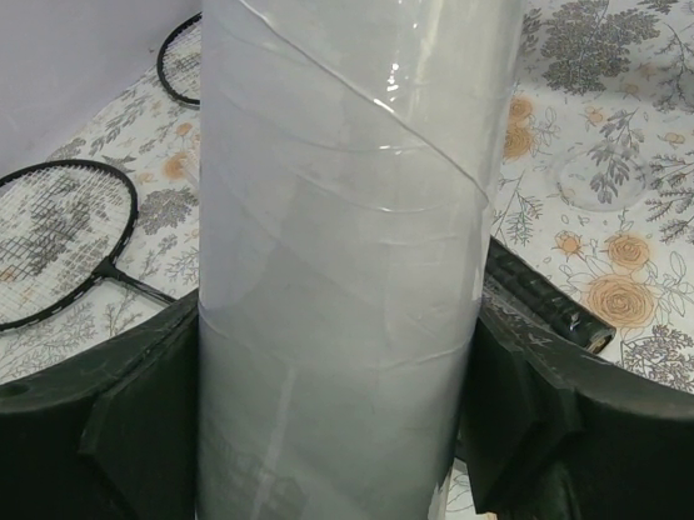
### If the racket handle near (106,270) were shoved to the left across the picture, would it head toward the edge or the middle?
the edge

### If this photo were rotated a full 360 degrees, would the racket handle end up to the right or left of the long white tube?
left

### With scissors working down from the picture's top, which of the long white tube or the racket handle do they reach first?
the long white tube

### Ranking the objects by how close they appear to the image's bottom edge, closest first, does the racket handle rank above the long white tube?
yes

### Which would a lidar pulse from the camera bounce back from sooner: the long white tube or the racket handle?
the long white tube

